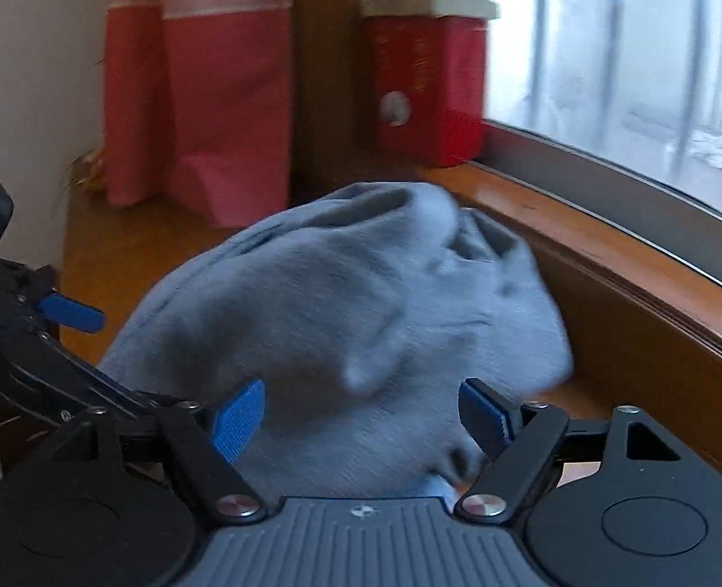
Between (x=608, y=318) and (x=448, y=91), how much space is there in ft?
1.011

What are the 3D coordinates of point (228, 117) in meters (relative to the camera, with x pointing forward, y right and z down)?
(0.616, -0.219, -0.289)

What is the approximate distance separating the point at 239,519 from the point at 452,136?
0.490 metres

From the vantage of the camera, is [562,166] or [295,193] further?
[295,193]

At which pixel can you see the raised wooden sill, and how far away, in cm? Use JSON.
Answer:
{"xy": [650, 296], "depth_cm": 28.0}

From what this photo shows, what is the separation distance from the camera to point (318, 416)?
0.755 ft

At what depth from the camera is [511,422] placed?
0.325ft

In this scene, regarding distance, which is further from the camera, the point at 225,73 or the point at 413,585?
the point at 225,73

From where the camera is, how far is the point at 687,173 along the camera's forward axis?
0.363m

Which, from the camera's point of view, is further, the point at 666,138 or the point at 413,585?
the point at 666,138

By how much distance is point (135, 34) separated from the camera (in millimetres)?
533

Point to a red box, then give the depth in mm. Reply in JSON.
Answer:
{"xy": [427, 81], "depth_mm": 447}

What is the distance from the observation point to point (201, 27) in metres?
0.519

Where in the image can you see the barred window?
(677, 53)

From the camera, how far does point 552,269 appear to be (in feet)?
1.173

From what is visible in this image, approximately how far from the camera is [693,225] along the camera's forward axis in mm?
322

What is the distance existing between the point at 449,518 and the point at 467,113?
499mm

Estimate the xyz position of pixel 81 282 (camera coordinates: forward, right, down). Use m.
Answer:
(0.480, -0.385, -0.013)

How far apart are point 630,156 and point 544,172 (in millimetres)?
121

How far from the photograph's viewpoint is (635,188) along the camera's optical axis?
371 millimetres
